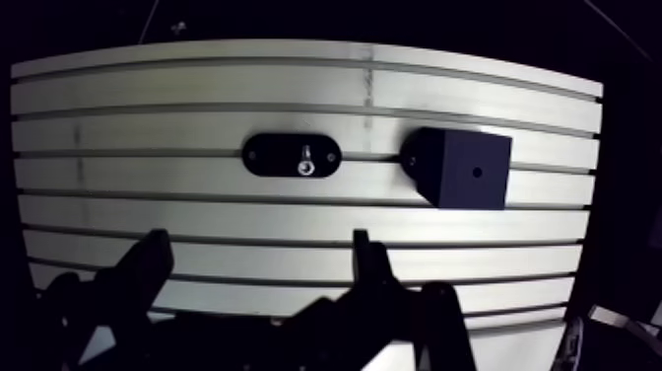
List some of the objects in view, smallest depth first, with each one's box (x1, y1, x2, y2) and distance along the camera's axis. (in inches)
black block with hole: [400, 127, 511, 210], 13.4 in
black oval plate: [241, 133, 342, 178], 15.3 in
silver metal bolt: [298, 145, 315, 177], 15.3 in

